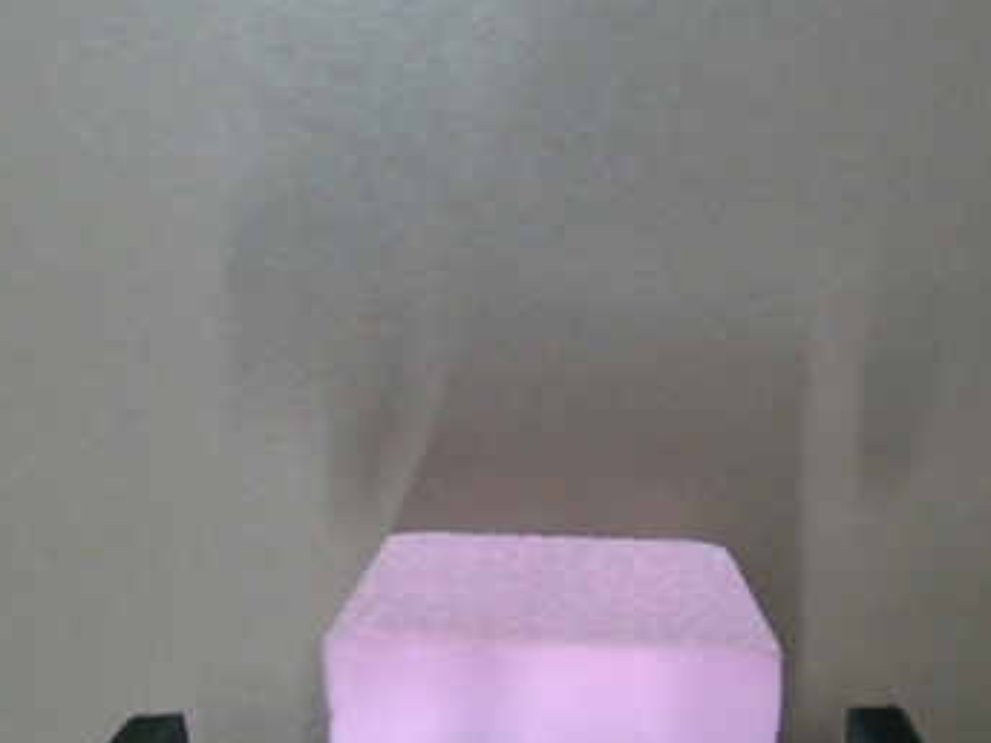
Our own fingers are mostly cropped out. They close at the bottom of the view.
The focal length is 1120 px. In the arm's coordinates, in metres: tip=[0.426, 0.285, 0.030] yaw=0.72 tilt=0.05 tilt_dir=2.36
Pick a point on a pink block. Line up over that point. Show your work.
Pink block: pixel (560, 704)
Where the gripper would land: (519, 726)
Error right in the image ~ 0.006 m
Error up in the image ~ 0.012 m
Image right, in the arm's axes = (cos(yaw), sin(yaw)) = (cos(0.72), sin(0.72)) = (0.752, 0.659)
Image up, in the arm's axes = (-sin(yaw), cos(yaw)) = (-0.659, 0.752)
Move = error right * image right + error up * image up = 0.006 * (0.752, 0.659) + 0.012 * (-0.659, 0.752) = (-0.003, 0.013) m
Goal = tip + move = (0.426, 0.285) + (-0.003, 0.013) = (0.423, 0.298) m
Length of the move = sqrt((-0.003)**2 + 0.013**2) = 0.013 m
Lined up already (within 0.02 m)? 0.013 < 0.02, so yes
